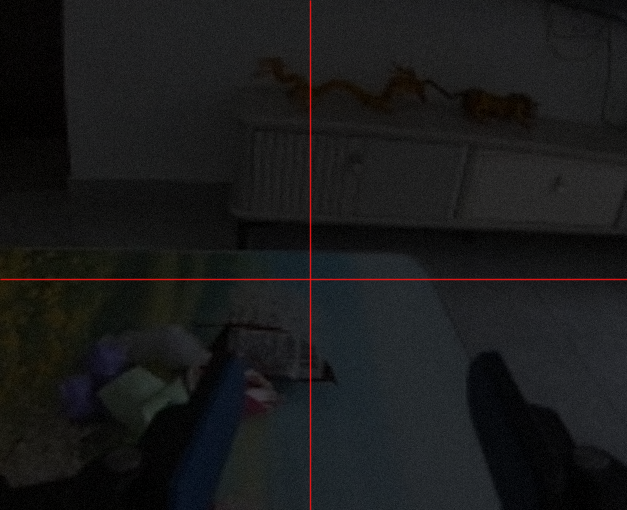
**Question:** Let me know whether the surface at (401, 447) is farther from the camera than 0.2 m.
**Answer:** yes

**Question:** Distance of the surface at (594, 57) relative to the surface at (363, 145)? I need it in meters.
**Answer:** ~0.97 m

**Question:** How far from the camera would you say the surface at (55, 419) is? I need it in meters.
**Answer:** ~0.35 m

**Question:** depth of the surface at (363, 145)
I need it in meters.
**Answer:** ~1.28 m

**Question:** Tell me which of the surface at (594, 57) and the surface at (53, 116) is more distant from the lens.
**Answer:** the surface at (53, 116)

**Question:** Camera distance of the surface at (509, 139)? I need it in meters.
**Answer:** ~1.33 m

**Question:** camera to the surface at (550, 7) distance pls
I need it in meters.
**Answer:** ~1.38 m

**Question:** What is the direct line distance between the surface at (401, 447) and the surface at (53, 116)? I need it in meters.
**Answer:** ~2.26 m

